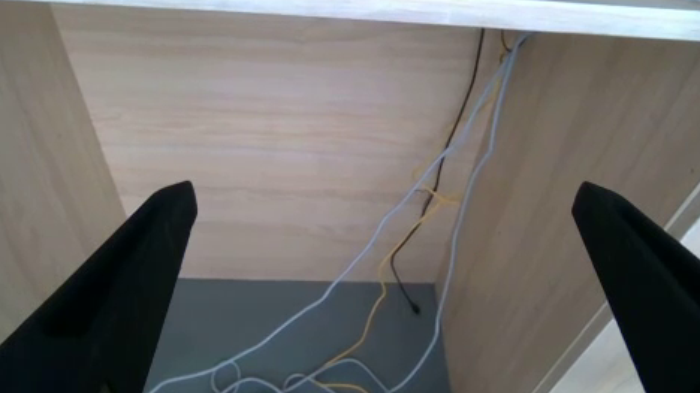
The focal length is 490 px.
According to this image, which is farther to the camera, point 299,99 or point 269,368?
point 269,368

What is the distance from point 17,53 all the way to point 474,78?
731mm

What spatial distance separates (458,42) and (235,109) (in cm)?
42.4

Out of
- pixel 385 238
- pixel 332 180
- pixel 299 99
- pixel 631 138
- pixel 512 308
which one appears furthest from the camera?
pixel 385 238

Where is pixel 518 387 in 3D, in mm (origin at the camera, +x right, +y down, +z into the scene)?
(278, 314, 800)

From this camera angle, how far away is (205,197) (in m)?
1.12

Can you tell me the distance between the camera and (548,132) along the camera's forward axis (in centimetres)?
74.3

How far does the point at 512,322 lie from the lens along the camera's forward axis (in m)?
0.84

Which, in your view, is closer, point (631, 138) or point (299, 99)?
point (631, 138)

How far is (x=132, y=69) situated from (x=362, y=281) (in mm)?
753

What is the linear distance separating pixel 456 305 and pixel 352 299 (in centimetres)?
28.7

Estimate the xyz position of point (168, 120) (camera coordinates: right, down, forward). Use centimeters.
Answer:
(-34.4, -14.4, 97.1)

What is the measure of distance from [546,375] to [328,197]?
0.59m

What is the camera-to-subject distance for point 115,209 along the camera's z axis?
1.08 meters

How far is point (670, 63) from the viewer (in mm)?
505

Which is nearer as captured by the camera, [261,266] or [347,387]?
[347,387]

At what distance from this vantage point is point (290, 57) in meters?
0.89

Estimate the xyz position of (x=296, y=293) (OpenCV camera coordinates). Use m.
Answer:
(-0.132, 0.257, 1.302)

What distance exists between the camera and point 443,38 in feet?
2.83

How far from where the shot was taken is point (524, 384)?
781 mm

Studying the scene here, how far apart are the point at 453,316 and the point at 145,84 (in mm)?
810

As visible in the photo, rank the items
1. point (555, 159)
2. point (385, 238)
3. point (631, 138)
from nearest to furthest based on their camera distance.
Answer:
1. point (631, 138)
2. point (555, 159)
3. point (385, 238)

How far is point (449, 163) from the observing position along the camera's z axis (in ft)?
3.42
